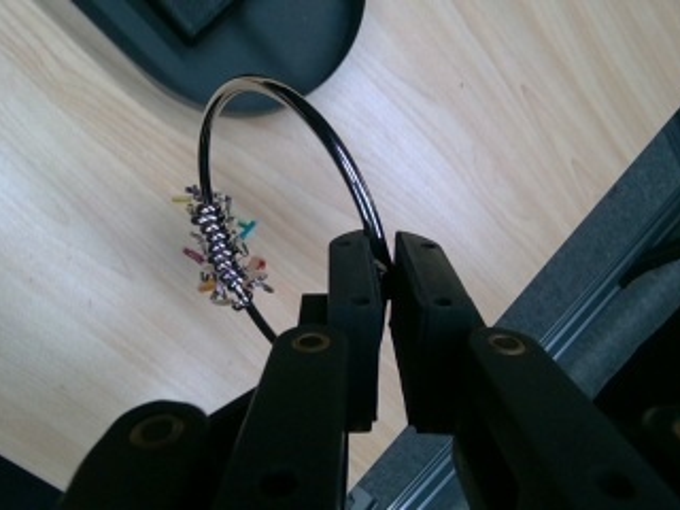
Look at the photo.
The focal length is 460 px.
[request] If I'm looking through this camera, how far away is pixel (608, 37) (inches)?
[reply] The depth is 14.4 inches.
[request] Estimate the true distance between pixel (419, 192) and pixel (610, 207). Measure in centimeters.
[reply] roughly 109.4 centimeters
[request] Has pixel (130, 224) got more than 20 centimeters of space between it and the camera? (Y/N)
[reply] Y
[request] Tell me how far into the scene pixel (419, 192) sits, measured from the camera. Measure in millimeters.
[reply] The camera is 340 millimeters from pixel (419, 192).
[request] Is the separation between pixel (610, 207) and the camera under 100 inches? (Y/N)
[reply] Y
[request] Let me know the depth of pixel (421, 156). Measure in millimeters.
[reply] 336 millimeters from the camera.
